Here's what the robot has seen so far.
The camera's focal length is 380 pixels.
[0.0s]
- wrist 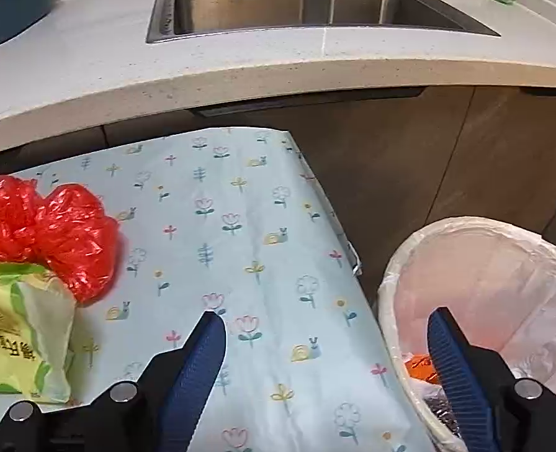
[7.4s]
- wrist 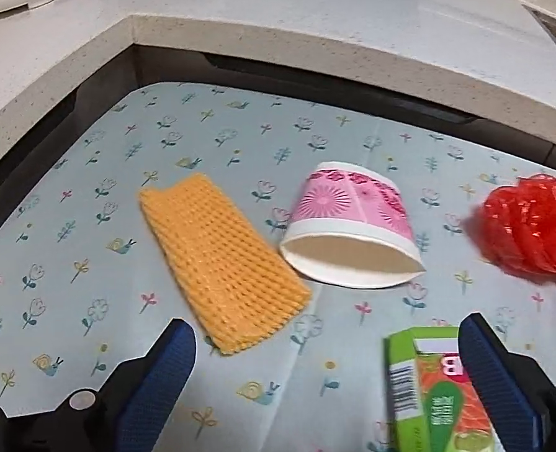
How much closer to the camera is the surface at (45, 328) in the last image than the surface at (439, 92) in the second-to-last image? 261 mm
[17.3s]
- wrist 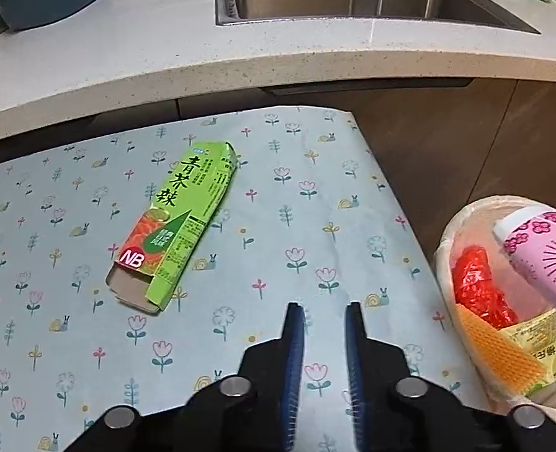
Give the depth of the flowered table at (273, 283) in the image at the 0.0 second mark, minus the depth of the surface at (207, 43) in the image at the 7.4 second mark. -94 mm
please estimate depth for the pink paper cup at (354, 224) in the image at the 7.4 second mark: 223 mm
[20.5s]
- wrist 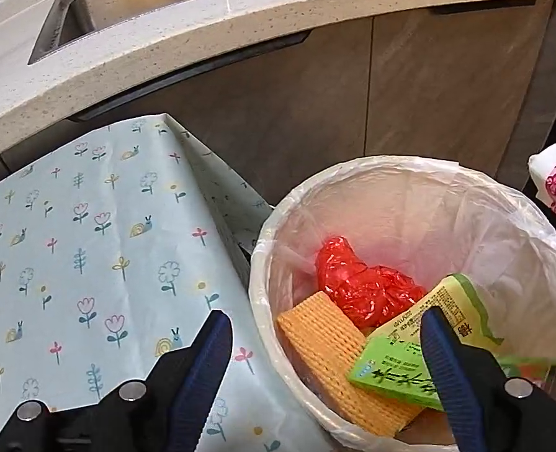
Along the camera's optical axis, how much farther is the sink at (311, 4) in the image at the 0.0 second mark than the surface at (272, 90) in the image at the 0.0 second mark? 368 mm
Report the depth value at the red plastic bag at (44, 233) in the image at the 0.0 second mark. 244 mm
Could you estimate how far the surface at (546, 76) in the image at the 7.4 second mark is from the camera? 338 mm
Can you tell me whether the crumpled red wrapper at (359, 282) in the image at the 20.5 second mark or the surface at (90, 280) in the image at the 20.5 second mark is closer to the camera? the surface at (90, 280) in the image at the 20.5 second mark
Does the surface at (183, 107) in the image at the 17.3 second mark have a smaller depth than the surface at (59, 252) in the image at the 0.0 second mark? no
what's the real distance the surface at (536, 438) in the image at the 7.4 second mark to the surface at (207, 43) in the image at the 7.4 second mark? 412 mm
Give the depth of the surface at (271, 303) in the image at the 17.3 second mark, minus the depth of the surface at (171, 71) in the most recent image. -104 mm
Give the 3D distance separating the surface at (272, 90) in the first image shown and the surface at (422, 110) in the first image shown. 228 mm
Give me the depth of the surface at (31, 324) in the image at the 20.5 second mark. 236 mm
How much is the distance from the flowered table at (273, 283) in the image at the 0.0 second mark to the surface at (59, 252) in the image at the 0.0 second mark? 161 mm
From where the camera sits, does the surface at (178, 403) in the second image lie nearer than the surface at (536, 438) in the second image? no
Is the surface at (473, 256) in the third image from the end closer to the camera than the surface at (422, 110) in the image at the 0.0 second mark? yes
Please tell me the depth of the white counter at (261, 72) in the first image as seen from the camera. 382 mm
